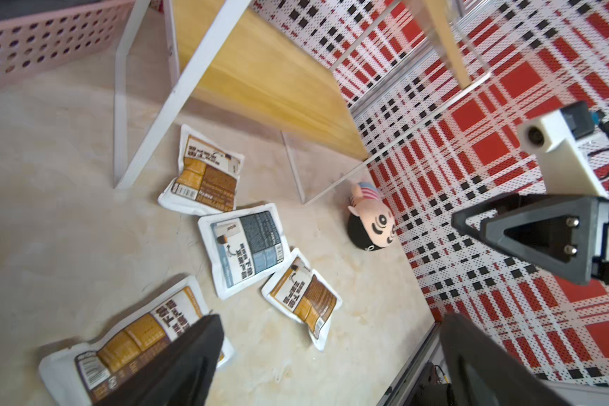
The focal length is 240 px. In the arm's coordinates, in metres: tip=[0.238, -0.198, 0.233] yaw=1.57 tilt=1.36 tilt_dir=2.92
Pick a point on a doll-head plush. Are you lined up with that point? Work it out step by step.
Doll-head plush: pixel (371, 226)
Spot straight below the gripper: (145, 394)
Gap right in the picture: about 0.272 m
Gap up in the picture: about 0.280 m
Picture right, in the arm's axes = (cos(yaw), sin(yaw)) = (cos(1.57), sin(1.57)) = (0.001, 1.000)
Picture up, in the arm's axes = (-sin(yaw), cos(yaw)) = (-1.000, 0.001)
Move = gap right * picture right + gap up * picture up = 0.272 * (0.001, 1.000) + 0.280 * (-1.000, 0.001) = (-0.280, 0.272) m
New position = tip + move = (0.238, -0.198) + (-0.280, 0.272) = (-0.042, 0.074) m
Distance to move = sqrt((-0.280)^2 + 0.272^2) = 0.390 m
Lined up (within 0.02 m)? 0.390 >= 0.02, so no
